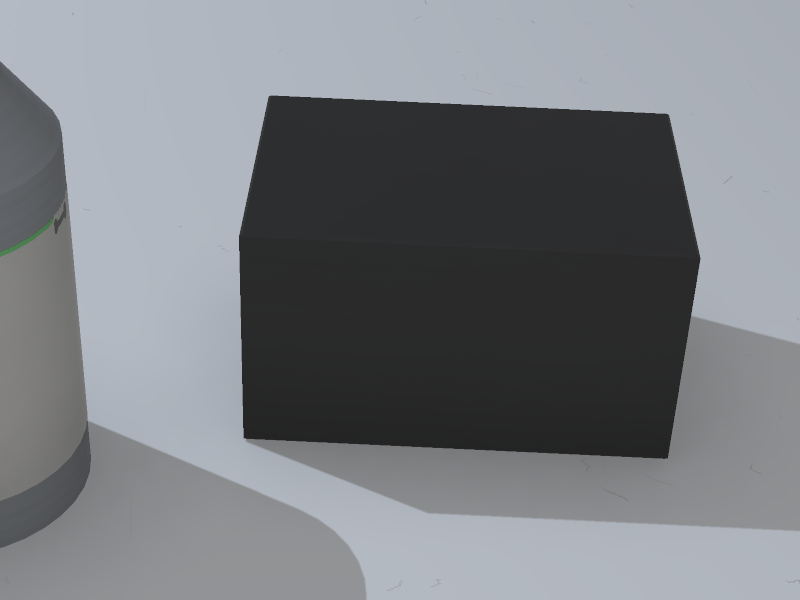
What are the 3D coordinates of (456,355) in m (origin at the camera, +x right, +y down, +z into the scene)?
(0.015, 0.015, 0.433)

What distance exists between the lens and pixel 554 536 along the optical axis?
424 mm

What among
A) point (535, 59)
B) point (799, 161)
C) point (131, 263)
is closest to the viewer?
point (131, 263)

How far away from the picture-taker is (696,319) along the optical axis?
0.51 meters

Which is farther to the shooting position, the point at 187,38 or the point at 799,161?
the point at 187,38

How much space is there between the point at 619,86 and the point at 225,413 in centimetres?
24.8

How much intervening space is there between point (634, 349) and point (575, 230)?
0.04m

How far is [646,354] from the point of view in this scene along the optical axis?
0.43 meters

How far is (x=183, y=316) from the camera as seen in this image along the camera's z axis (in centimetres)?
49.9

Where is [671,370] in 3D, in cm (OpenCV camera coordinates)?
(7.1, 1.8, 43.4)

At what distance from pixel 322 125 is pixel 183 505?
113 millimetres

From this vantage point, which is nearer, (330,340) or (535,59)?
(330,340)

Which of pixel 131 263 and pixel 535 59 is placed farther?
pixel 535 59

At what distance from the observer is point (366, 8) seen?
2.257ft

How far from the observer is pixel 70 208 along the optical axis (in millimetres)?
548

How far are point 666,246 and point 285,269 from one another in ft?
0.32

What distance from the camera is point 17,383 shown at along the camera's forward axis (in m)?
0.39

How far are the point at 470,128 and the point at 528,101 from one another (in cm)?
16.4

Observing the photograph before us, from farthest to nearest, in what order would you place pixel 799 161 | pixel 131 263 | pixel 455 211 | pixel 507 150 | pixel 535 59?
1. pixel 535 59
2. pixel 799 161
3. pixel 131 263
4. pixel 507 150
5. pixel 455 211

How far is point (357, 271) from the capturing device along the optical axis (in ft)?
1.38

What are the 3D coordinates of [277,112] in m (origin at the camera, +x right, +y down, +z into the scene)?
(-0.035, -0.053, 0.468)

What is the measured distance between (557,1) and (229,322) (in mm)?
270

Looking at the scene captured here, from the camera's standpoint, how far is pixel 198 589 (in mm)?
404
